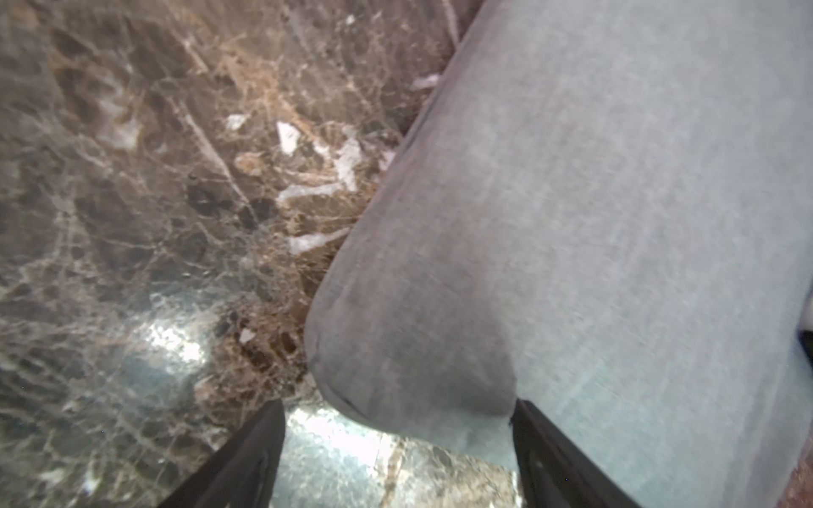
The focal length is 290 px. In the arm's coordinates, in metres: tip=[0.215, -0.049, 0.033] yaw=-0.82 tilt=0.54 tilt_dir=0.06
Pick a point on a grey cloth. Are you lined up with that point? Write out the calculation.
Grey cloth: pixel (588, 189)
Spot straight below the gripper: (375, 377)
Gap right in the picture ≈ 0.070 m
Gap up in the picture ≈ 0.071 m
Picture right, in the arm's axes = (cos(yaw), sin(yaw)) = (cos(-0.82), sin(-0.82)) = (0.682, -0.731)
Picture up, in the arm's axes = (-sin(yaw), cos(yaw)) = (0.731, 0.682)
Move = gap right × picture right + gap up × picture up = 0.070 × (0.682, -0.731) + 0.071 × (0.731, 0.682) = (0.100, -0.003) m
Goal = tip + move = (0.215, -0.049) + (0.100, -0.003) = (0.315, -0.052) m
Distance to move = √(0.100² + (-0.003)²) = 0.100 m
Lined up (within 0.02 m)? 0.100 ≥ 0.02, so no
